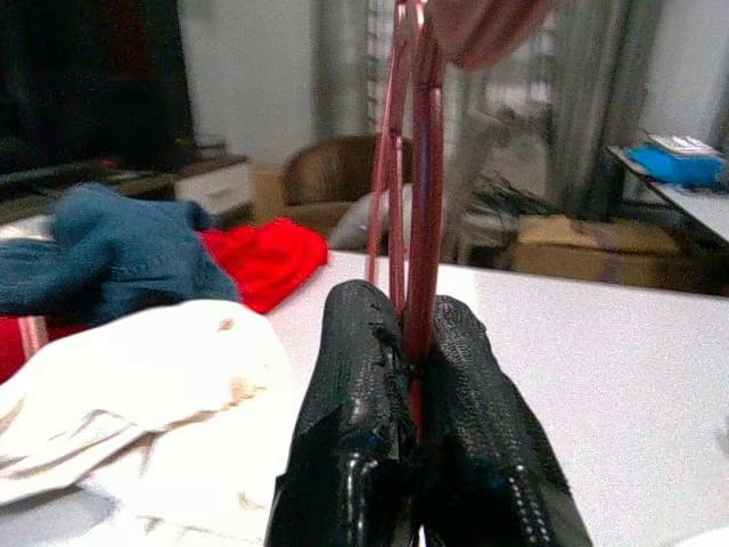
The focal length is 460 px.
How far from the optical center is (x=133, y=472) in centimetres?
28.3

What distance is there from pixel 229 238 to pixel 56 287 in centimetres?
29.0

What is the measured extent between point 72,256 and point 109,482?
201 millimetres

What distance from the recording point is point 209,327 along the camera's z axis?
374 millimetres

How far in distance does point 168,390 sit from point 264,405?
0.08m

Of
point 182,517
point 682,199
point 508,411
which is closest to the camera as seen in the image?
point 508,411

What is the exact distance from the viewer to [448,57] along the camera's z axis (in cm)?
6.2

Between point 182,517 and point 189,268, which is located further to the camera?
point 189,268

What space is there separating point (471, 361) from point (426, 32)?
4.9 centimetres

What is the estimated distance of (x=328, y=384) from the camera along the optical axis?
6.4 centimetres

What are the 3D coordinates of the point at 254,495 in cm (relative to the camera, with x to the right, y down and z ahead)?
(-6.3, 13.1, 27.2)

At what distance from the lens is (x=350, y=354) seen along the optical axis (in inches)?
2.62

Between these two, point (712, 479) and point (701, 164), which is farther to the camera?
point (701, 164)

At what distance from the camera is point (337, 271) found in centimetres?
66.4

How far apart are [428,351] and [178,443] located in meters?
0.27

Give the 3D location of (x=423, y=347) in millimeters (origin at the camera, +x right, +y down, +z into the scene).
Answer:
(10, 12, 75)

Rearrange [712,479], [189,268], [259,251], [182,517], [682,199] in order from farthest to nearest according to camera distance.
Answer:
1. [682,199]
2. [259,251]
3. [189,268]
4. [712,479]
5. [182,517]

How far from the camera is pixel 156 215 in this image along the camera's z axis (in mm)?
472

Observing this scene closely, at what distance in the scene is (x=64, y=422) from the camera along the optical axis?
0.28 meters

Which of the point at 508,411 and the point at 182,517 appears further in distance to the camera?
the point at 182,517

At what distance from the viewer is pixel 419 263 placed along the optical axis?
0.240 feet

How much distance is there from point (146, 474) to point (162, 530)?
36 millimetres

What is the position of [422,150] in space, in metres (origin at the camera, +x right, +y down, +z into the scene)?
(0.009, -0.018, 0.068)
